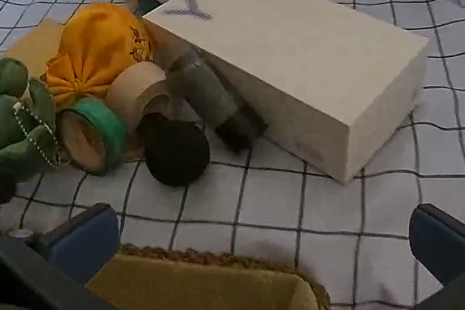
Confirm or deny: the black pom-pom at pixel <177, 147> is wider than 90 mm. True or false? Answer: False
If you measured straight from the green plush toy at pixel <8, 120> to the orange soft cloth at pixel <103, 37> with a ruler, what would you get? Answer: 83 mm
Report the depth value at the black pom-pom at pixel <177, 147>. Answer: 252 mm
